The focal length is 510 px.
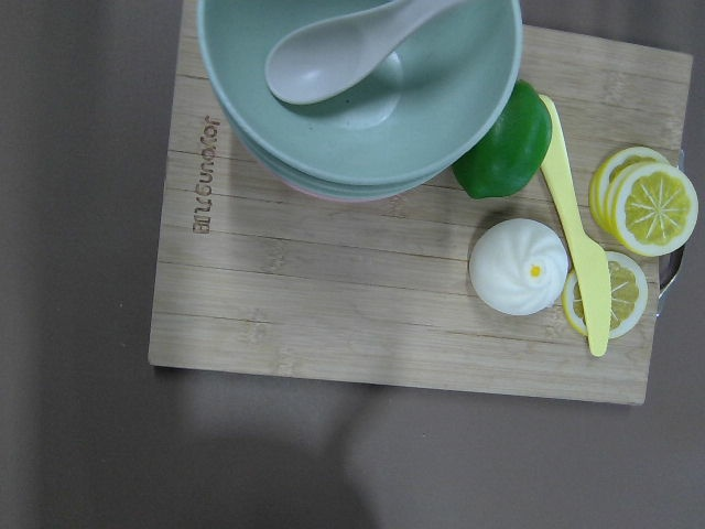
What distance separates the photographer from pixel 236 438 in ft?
1.08

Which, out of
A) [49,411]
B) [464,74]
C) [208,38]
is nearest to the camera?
[208,38]

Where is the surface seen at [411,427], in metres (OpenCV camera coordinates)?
(0.038, 0.110, 0.340)

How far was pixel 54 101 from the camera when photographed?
30.6cm

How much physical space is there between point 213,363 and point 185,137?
140 mm

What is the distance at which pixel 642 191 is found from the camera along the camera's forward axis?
316 mm

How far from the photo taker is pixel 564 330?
34.0 cm

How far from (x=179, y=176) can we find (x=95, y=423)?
0.541ft

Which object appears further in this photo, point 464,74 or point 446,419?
point 446,419

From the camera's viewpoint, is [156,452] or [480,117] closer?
[480,117]

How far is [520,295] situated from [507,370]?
0.07 m

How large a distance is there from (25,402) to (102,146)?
167 mm

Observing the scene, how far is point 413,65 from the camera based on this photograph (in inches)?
10.37

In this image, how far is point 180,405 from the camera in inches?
12.82

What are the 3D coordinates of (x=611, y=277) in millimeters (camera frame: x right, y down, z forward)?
(167, 9, 329)

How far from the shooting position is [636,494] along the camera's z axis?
0.36 metres

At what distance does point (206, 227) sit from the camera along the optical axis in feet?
1.02

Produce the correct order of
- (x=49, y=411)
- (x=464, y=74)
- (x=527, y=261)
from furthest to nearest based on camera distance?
(x=49, y=411)
(x=527, y=261)
(x=464, y=74)

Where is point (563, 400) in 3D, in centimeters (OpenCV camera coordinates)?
(14.3, 9.4, 34.8)

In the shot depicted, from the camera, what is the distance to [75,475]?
0.32 m

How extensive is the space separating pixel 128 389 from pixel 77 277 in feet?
0.25

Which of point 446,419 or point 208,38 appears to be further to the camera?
point 446,419

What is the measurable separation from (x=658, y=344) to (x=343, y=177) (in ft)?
0.89
